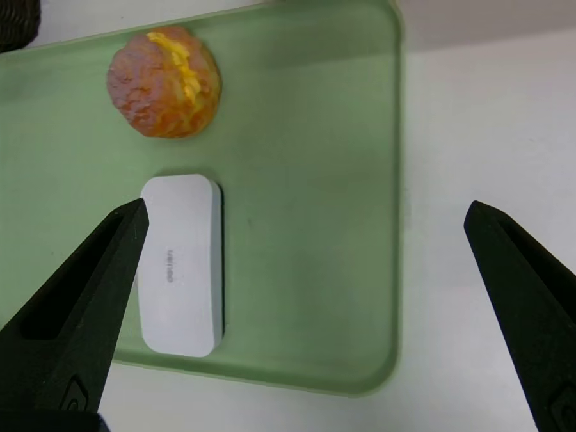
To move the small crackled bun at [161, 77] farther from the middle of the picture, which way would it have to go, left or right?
left
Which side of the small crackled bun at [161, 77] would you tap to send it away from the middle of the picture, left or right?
right
